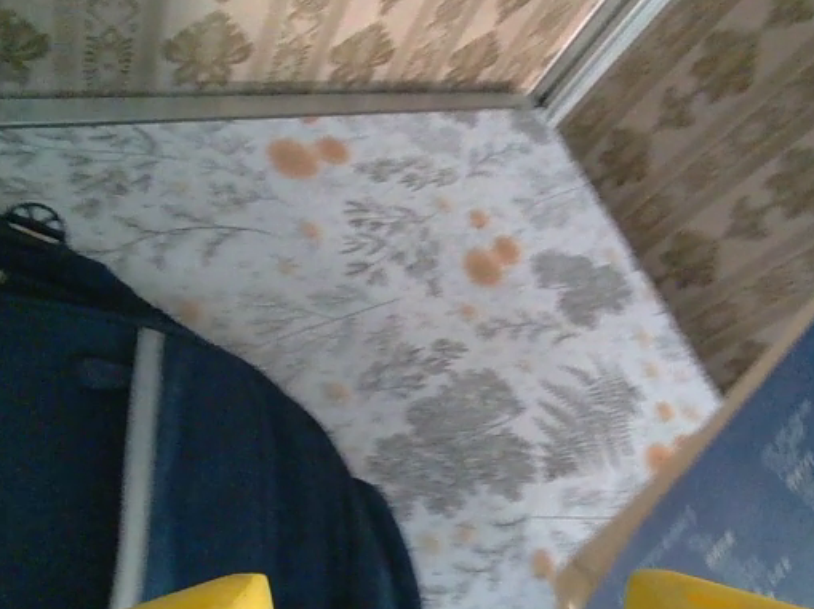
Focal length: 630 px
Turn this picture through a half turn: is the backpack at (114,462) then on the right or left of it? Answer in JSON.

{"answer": "right"}

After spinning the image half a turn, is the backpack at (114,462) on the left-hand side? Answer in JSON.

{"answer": "no"}

